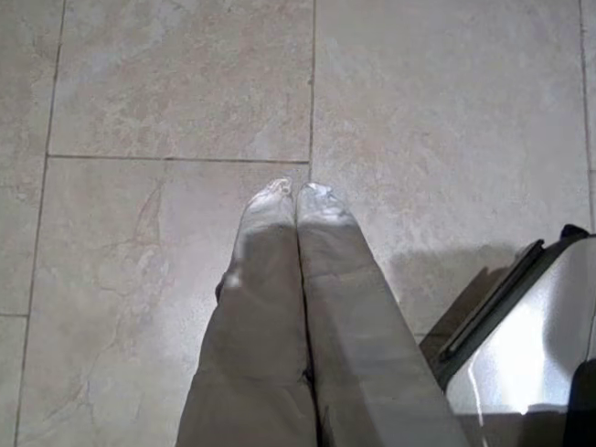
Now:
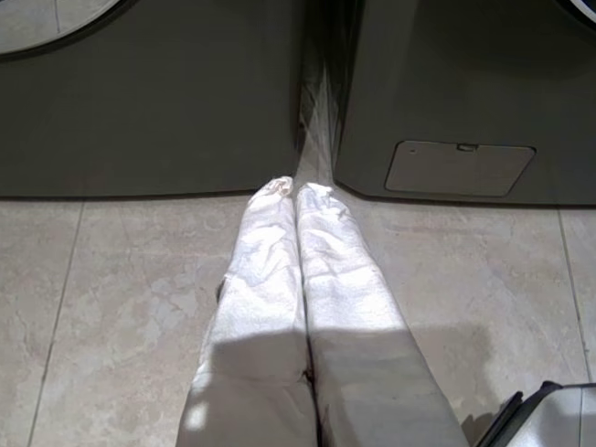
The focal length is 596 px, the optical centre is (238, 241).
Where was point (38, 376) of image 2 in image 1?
[50, 75]
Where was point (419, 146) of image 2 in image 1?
out of view
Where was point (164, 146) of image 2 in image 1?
out of view
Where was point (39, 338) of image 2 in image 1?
[47, 41]
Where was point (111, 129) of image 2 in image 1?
out of view
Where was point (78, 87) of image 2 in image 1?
out of view
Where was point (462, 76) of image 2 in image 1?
out of view
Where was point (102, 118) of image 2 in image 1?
out of view
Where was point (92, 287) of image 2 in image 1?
out of view
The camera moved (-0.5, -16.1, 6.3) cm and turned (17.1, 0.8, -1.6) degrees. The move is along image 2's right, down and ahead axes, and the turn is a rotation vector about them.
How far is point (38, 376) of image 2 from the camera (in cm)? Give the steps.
Match in image 1: (50, 75)
Lens distortion: small
Without the rotation = (50, 75) rotated by (-17.1, -0.8, 1.6) degrees = (50, 252)
Disparity in y = 252 - 376 = -124 px
Pixels from centre = 252 - 241 = 11 px
Depth = (focal length · move down - pixels from centre · move ahead) / disparity = (596 · (-16.1) - 11 · 6.3) / (-124) = (-9595.6 - 69.3) / (-124) = -9664.9 / (-124) = 77.9 cm
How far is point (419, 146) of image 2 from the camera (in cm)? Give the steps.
Match in image 1: out of view, so can't triangulate
Depth by eye ≈ 72.9 cm
